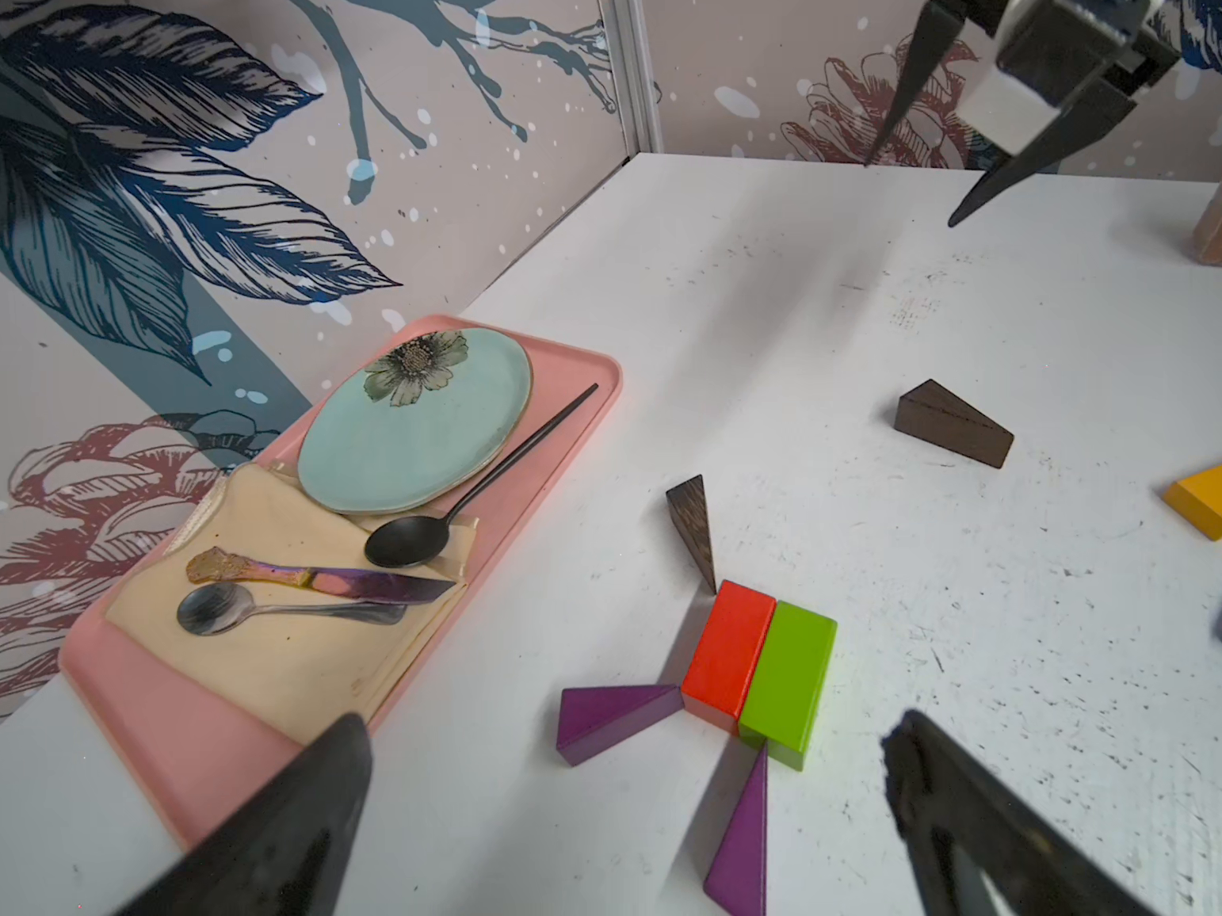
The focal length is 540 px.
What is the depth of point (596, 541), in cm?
35.5
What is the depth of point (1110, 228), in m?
0.452
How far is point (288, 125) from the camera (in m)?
0.442
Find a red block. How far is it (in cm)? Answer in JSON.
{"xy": [717, 683], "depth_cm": 25.4}
